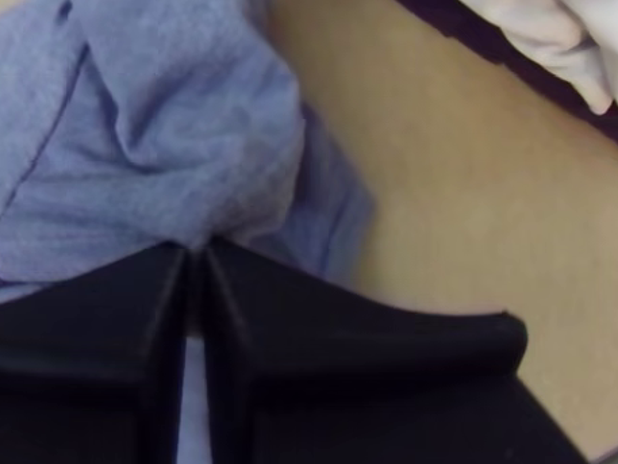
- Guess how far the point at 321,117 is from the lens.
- About 196 mm from the camera.
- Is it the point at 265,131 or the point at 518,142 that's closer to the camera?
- The point at 265,131.
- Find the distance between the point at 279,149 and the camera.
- Somewhere near 134 mm.
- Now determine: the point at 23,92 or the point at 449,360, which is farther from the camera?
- The point at 23,92, it's more distant.
